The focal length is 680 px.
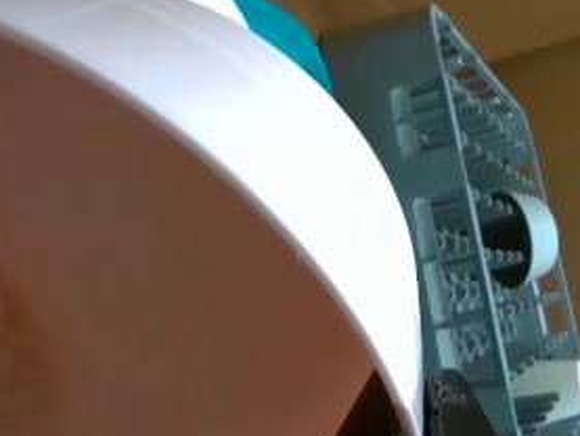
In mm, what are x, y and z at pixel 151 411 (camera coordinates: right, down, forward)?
(-25, 36, 137)

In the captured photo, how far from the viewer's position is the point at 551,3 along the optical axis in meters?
0.93

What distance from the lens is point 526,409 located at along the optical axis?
73.8 centimetres

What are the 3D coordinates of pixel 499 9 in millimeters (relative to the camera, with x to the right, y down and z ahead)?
(300, -300, 925)

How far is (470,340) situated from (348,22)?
0.32 metres

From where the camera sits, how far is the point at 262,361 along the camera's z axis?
5.01 inches

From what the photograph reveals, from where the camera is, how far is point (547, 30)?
3.364 ft

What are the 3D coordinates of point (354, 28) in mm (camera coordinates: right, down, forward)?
(56, -164, 581)

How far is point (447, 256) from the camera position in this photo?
1.739 ft

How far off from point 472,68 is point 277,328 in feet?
1.92

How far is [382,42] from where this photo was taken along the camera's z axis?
0.57 metres

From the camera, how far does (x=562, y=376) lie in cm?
75.8

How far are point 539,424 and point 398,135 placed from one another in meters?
0.38

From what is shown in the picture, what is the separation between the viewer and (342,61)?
580mm

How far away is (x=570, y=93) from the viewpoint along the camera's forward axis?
1086 millimetres
